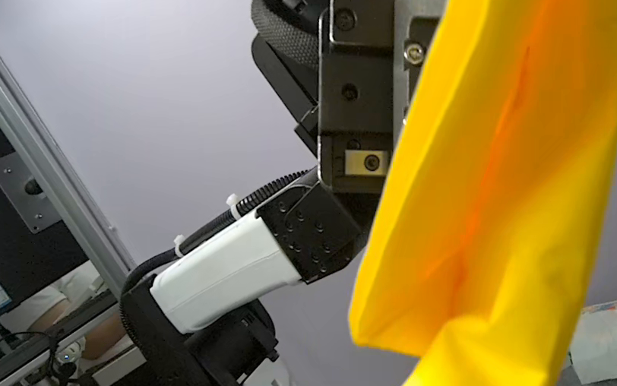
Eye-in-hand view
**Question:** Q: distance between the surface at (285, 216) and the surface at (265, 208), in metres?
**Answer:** roughly 0.019 m

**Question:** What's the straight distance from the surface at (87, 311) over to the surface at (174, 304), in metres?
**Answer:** roughly 0.493 m

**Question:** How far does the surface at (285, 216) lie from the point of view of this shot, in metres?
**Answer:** roughly 0.331 m

